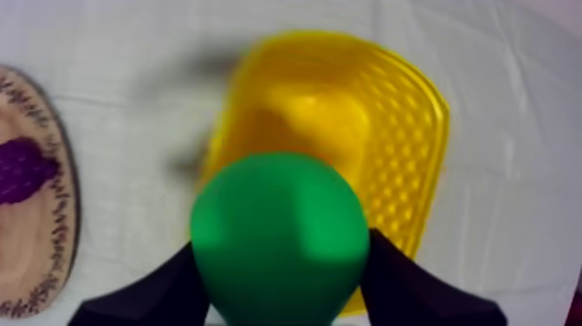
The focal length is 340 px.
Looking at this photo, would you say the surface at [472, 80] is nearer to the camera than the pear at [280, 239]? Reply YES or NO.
NO
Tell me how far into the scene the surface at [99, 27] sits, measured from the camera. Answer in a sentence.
The distance between the lens and the surface at [99, 27] is 28.5cm.
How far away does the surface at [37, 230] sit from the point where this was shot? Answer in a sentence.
The range from the camera to the surface at [37, 230] is 27.8cm.
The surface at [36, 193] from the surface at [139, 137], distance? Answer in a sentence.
The 3D distance between the surface at [36, 193] and the surface at [139, 137] comes to 13.8cm.
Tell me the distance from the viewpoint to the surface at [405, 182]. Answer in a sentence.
The camera is separated from the surface at [405, 182] by 29.8cm.
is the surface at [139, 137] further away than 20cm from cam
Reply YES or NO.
YES
